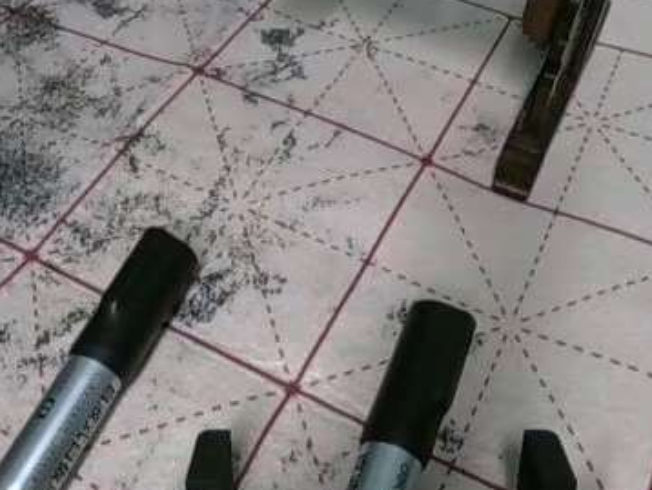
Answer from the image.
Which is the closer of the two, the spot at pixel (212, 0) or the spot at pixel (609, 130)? The spot at pixel (609, 130)
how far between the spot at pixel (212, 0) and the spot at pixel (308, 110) 8.4 centimeters
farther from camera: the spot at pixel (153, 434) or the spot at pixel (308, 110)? The spot at pixel (308, 110)
